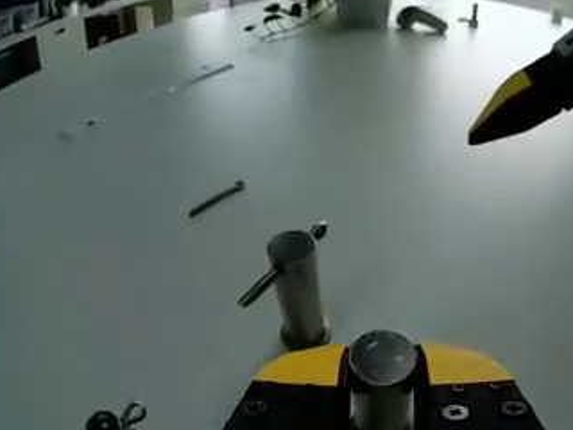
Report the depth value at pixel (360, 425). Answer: Roughly 12.2 centimeters.
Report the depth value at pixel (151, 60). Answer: Roughly 67.7 centimeters.
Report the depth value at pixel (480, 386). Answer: Roughly 8.0 centimeters.
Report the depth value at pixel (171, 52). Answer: Roughly 70.1 centimeters.
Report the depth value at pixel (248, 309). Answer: Roughly 21.1 centimeters.
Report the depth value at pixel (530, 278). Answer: Roughly 20.0 centimeters.
